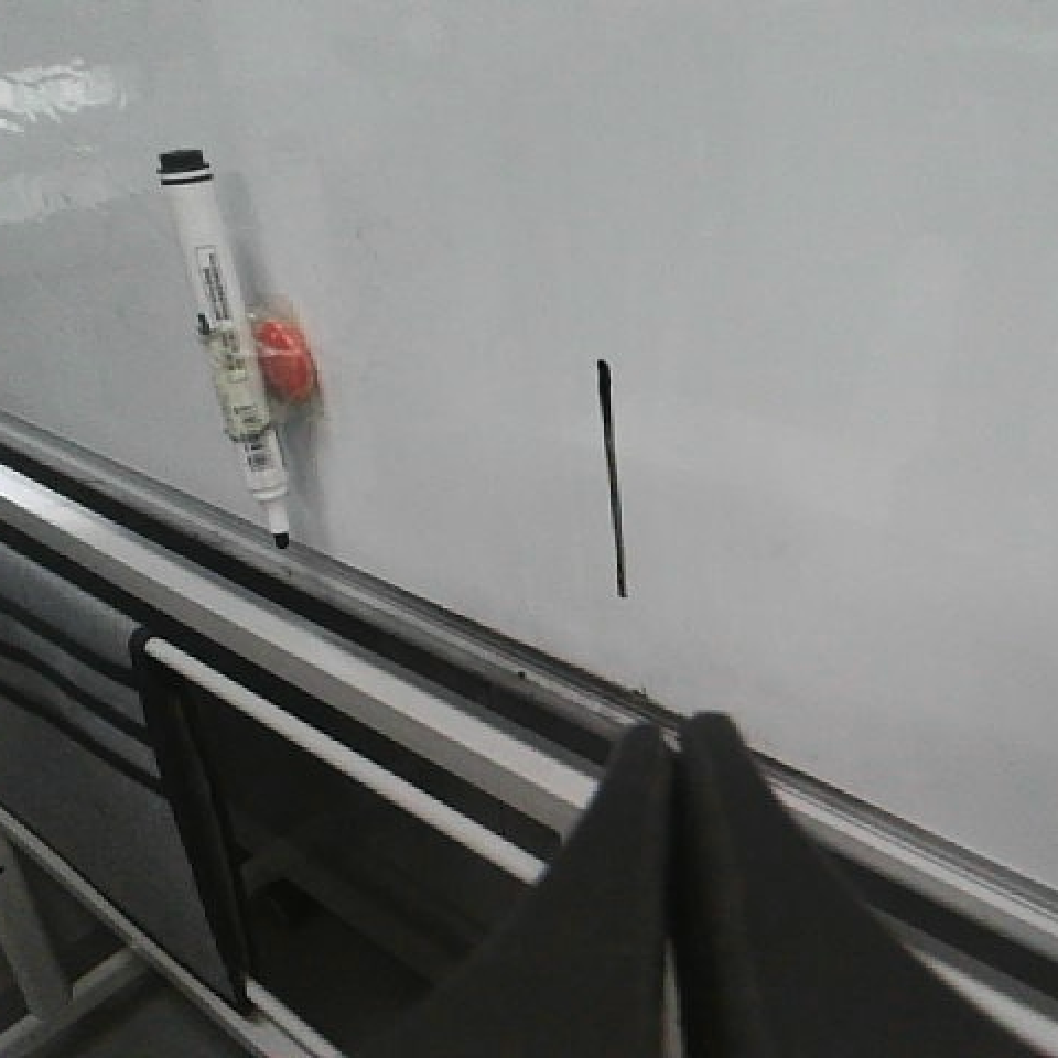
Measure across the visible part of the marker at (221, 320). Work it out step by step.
True size: about 13.5 cm
Edge pixels: (179, 151), (277, 545)
Apparent size = sqrt((277 - 179)^2 + (545 - 151)^2) = 406 px
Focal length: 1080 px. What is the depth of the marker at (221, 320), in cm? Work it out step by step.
Depth = focal length * true size / apparent size = 1080 * 13.5 / 406 = 35.9 cm
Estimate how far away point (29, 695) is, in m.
0.68
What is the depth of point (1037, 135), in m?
0.20
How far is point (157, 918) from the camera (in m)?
0.72
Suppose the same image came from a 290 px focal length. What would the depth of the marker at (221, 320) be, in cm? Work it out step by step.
Depth = focal length * true size / apparent size = 290 * 13.5 / 406 = 9.6 cm
